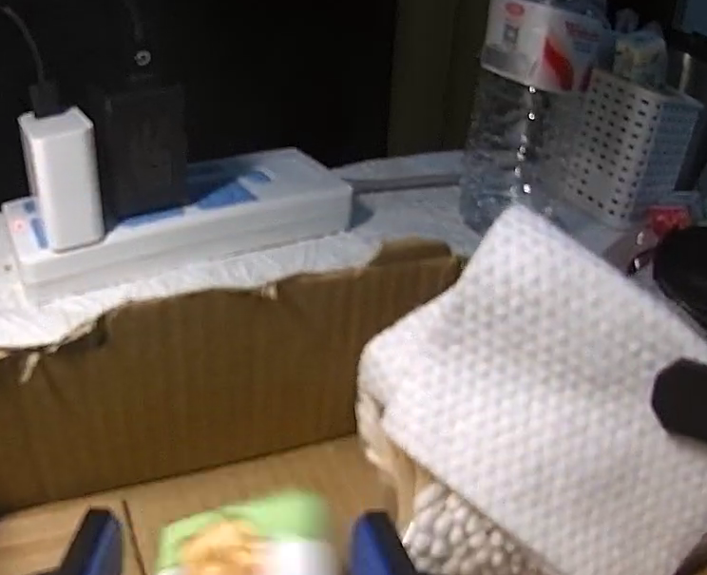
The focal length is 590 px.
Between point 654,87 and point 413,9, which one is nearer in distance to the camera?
point 654,87

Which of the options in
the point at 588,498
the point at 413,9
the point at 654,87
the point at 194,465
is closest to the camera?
the point at 588,498

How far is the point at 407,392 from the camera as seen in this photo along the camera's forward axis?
16.0 cm

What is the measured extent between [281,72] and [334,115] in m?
0.142

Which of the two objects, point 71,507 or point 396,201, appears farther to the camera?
point 396,201

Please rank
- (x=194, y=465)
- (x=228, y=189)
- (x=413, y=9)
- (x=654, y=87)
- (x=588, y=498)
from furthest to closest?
(x=413, y=9)
(x=654, y=87)
(x=228, y=189)
(x=194, y=465)
(x=588, y=498)

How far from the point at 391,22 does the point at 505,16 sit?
0.666 metres

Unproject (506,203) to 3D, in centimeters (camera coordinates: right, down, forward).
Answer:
(9.7, -5.4, 35.7)

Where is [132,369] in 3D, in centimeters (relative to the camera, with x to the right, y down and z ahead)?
(-6.1, 2.2, 15.2)

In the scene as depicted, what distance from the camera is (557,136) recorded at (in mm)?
334

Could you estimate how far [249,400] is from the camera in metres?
0.178

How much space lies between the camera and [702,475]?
129 mm

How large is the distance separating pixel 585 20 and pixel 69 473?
338mm

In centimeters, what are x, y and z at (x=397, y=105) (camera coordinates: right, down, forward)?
(8.2, -30.4, 94.6)

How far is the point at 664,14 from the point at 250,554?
1856mm

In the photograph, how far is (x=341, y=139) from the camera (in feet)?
3.250

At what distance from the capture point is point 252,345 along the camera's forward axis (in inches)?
6.67

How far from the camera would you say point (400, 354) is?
0.172 m

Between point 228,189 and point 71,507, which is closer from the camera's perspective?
point 71,507

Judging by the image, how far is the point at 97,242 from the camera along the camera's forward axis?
25.4cm

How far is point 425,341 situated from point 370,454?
52mm

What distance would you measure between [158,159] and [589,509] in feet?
0.764

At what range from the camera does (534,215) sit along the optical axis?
153 mm
